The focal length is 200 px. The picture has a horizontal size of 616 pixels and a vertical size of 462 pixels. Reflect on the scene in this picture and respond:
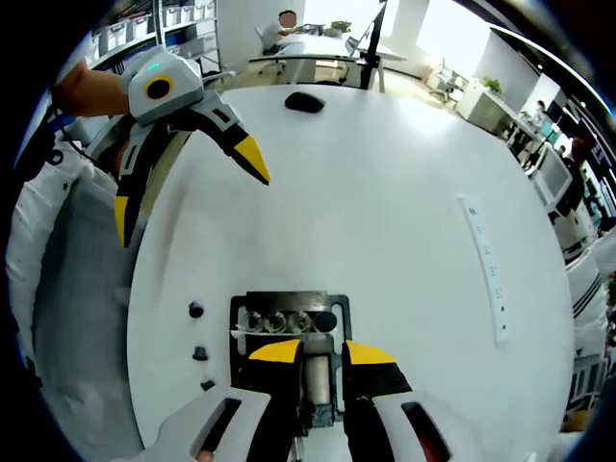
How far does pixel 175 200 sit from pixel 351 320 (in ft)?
1.065

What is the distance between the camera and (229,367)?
188 mm

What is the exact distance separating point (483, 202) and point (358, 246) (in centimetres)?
34.2

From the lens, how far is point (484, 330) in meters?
0.224

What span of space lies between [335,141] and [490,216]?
371mm

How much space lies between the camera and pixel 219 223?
0.264 meters

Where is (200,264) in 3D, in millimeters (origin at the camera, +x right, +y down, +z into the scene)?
(-153, 22, 237)

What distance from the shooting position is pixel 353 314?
0.229m

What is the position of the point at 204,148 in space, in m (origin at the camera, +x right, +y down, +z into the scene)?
(-0.228, -0.198, 0.332)

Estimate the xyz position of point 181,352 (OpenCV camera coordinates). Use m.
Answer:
(-0.167, 0.130, 0.185)

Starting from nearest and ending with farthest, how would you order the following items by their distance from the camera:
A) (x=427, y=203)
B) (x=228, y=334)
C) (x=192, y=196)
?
(x=228, y=334) < (x=192, y=196) < (x=427, y=203)

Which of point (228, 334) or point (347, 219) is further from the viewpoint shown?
point (347, 219)

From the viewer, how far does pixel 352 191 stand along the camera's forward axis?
0.306 metres

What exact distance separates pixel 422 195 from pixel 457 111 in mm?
3972

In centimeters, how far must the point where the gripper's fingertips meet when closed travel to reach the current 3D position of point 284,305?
6.9

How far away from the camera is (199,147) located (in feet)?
1.093

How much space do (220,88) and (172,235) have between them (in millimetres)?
2978

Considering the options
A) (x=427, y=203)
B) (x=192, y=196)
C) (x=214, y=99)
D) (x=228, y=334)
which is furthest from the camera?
(x=427, y=203)

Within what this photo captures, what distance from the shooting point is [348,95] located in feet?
1.545

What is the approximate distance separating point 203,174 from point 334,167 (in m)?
0.228

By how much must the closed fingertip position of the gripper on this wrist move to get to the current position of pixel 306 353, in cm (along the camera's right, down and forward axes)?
(-1.4, 3.5, 4.3)

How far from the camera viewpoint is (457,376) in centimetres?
19.4

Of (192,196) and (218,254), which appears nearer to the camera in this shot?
(218,254)

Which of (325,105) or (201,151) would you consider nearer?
(201,151)

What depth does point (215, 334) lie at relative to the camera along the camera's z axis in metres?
0.202

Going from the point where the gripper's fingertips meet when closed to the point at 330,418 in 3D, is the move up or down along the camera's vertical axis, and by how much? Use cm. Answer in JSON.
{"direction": "down", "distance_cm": 11.4}

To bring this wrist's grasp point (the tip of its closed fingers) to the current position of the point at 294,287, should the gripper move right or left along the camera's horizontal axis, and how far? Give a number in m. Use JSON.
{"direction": "left", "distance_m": 0.032}
